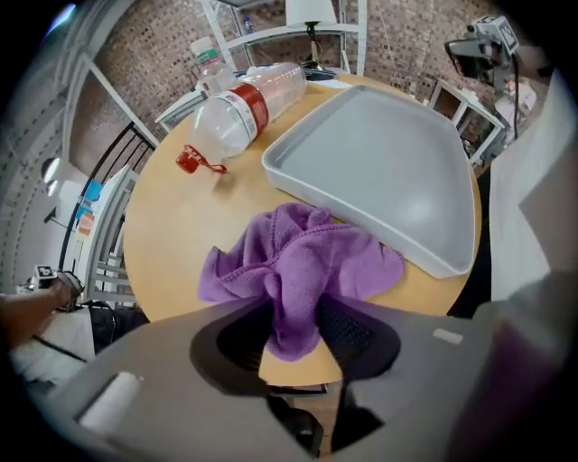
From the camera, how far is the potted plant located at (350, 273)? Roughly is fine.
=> I'd need a view that shows the potted plant, and this one doesn't.
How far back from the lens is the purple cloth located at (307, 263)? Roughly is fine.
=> Depth: 0.10 m.
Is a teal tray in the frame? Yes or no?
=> No.
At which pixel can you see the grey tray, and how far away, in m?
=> (380, 152), 0.16 m
